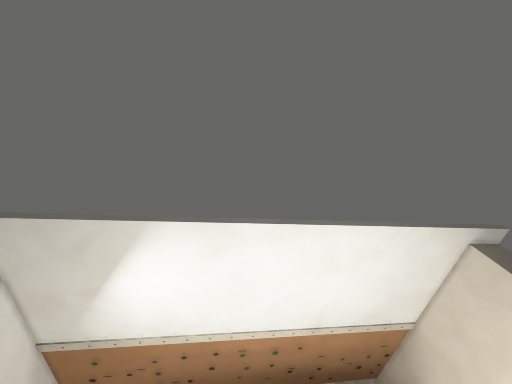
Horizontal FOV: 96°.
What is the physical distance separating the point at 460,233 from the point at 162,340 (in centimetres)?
254.0

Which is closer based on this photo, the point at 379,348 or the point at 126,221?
the point at 126,221

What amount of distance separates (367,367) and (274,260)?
7.008 feet

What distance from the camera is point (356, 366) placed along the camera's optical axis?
2605 millimetres

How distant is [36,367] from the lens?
178.2 cm

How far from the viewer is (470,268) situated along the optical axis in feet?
6.04

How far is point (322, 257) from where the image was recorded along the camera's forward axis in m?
1.72

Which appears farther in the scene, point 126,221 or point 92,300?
point 92,300

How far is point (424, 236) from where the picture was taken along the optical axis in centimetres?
175.7

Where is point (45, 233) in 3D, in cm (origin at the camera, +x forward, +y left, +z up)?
(134.4, 122.6, -24.2)

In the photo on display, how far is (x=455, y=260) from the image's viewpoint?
76.39 inches

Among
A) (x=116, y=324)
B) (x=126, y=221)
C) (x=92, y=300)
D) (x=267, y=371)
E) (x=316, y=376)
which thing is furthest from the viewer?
(x=316, y=376)

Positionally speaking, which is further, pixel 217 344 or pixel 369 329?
pixel 369 329

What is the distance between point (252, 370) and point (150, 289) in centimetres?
151.0

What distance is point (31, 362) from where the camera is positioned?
1.73 metres

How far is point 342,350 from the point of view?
2400 millimetres

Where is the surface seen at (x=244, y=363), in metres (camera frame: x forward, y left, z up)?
(2.277, 0.113, -1.692)

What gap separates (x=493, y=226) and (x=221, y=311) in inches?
90.08

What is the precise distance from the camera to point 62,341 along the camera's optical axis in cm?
179.5

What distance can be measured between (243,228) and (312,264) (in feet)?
2.11

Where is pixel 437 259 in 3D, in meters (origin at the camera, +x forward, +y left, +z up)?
(1.904, -1.497, -0.557)

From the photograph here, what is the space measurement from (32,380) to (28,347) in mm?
291

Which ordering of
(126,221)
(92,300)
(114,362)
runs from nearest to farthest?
(126,221) → (92,300) → (114,362)
